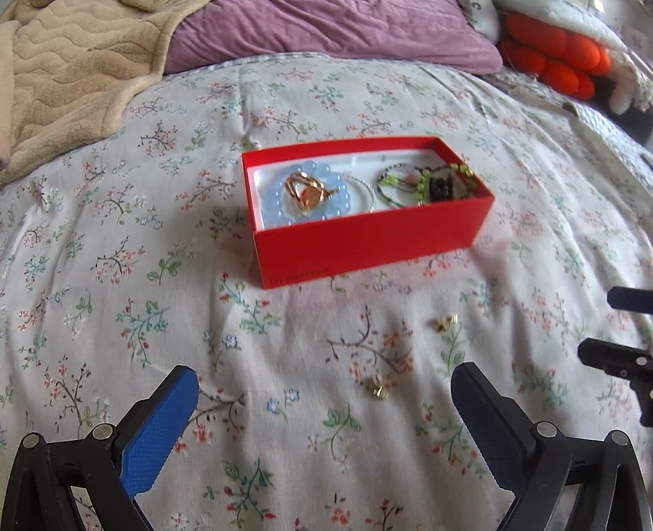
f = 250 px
Using depth, how far is the point at <507, 107> from the floral bedspread at pixel <122, 253>?
22.7 in.
Please tell me the depth of the floral bedspread at pixel <122, 253> as seen from the camera.
8.6 in.
What's the camera depth reading for the red box at pixel <367, 241>?
7.8 in.
how far apart the red box at pixel <367, 241> and the point at <376, 219>
0.7 in.
Which object lies further away from the lens, the point at <507, 107> or the point at <275, 137>?
The point at <507, 107>.
Report the point-to-point distance between the point at <417, 515> and the point at <414, 167>.
10.2 in.
what is the distance from camera to the point at <485, 299> minus the distance to the point at <417, 515>
3.4 in.
